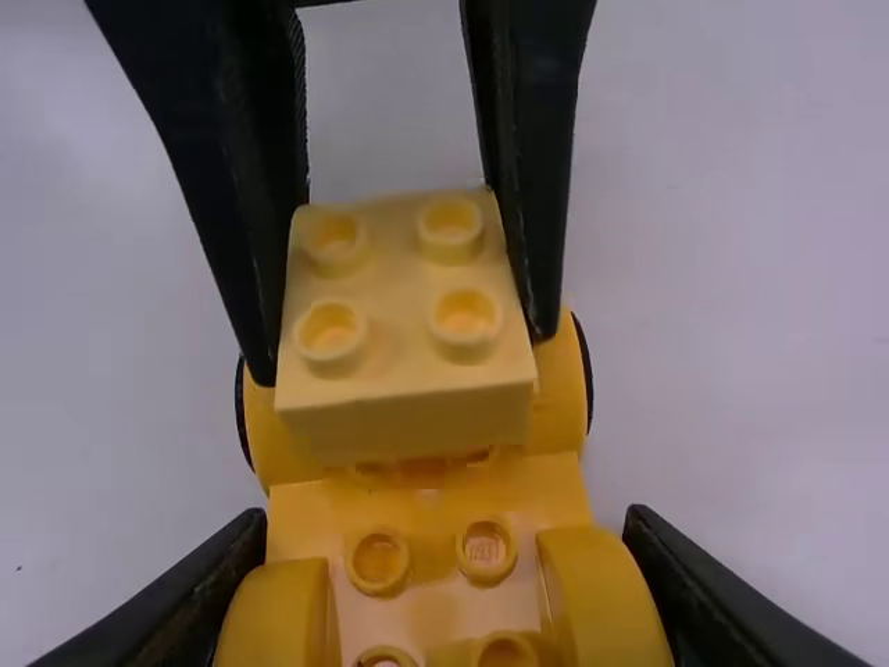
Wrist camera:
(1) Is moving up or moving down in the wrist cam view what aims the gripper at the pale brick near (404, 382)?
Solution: up
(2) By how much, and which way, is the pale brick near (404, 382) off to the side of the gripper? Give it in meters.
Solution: 0.006 to the left
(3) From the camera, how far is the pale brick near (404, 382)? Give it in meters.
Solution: 0.069
